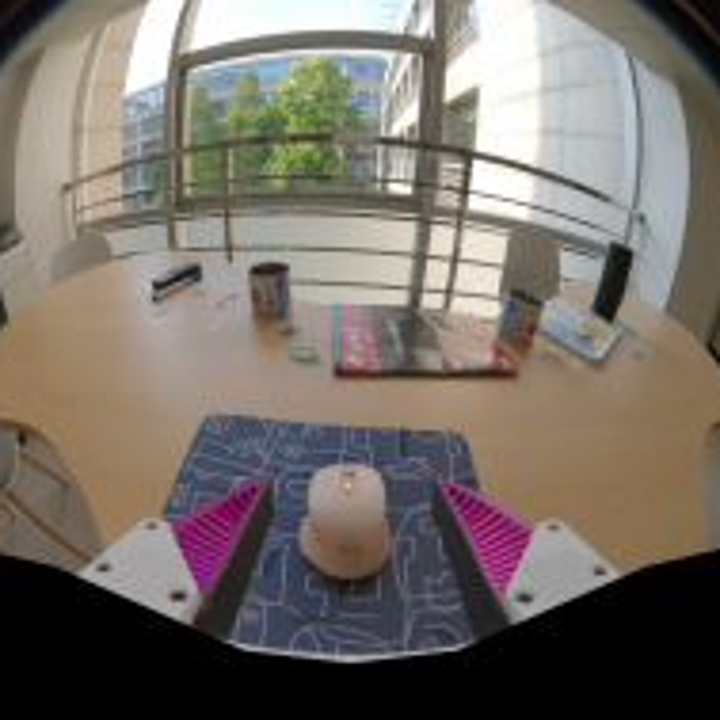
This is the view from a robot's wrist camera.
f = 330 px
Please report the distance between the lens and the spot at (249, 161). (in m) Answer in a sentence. The depth is 1.54 metres.
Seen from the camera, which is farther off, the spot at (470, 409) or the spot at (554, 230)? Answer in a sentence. The spot at (554, 230) is more distant.
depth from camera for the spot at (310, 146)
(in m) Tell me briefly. Roughly 1.52 metres.
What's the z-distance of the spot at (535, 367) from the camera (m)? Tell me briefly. About 0.50 metres.
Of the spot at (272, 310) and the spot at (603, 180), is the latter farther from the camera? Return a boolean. true
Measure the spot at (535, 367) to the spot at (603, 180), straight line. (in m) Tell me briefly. Roughly 2.47 metres.
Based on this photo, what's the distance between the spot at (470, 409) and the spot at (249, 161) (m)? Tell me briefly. Looks like 1.79 metres.
